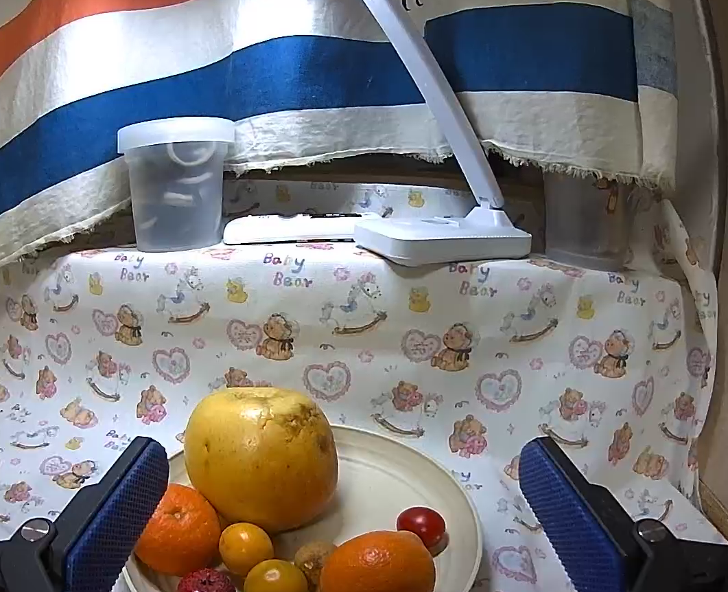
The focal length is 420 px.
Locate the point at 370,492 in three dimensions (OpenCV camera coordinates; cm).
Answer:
(0.5, 12.7, 25.1)

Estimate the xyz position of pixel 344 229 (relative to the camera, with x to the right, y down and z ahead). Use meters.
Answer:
(-0.016, -0.056, 0.349)

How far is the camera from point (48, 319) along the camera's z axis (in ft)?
1.046

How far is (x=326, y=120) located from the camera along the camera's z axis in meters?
0.332

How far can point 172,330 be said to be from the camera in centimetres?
31.5

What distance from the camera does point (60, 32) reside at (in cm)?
23.8

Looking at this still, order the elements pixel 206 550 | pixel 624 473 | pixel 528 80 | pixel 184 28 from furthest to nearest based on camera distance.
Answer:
pixel 184 28 > pixel 624 473 > pixel 528 80 > pixel 206 550

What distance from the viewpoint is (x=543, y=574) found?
0.194m

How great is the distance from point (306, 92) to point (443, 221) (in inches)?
5.99

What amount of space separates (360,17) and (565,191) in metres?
0.238

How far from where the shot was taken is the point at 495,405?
30.7cm

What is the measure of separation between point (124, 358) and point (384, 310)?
0.230 m

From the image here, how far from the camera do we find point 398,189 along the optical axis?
39.3 centimetres

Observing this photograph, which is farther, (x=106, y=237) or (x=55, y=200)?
(x=106, y=237)

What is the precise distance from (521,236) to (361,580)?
0.262 meters

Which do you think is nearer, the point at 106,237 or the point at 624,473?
the point at 624,473

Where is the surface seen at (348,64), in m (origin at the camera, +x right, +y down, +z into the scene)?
(-0.011, -0.205, 0.333)

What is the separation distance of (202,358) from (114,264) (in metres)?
0.109

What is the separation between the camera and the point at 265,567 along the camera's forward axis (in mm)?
158

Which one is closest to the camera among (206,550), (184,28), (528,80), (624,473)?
(206,550)

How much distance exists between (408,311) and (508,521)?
161mm

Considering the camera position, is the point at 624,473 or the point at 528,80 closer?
the point at 528,80

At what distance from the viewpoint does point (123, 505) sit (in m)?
0.076
